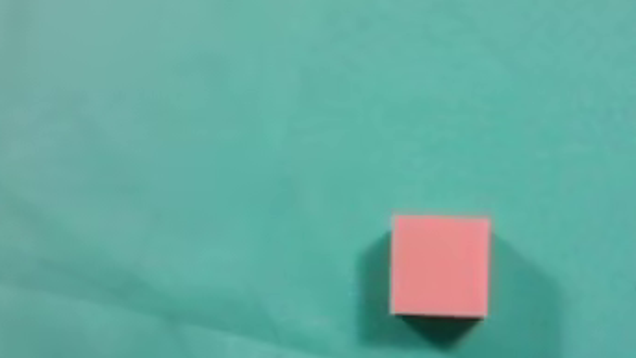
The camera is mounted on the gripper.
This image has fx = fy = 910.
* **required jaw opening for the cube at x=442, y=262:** 35mm.
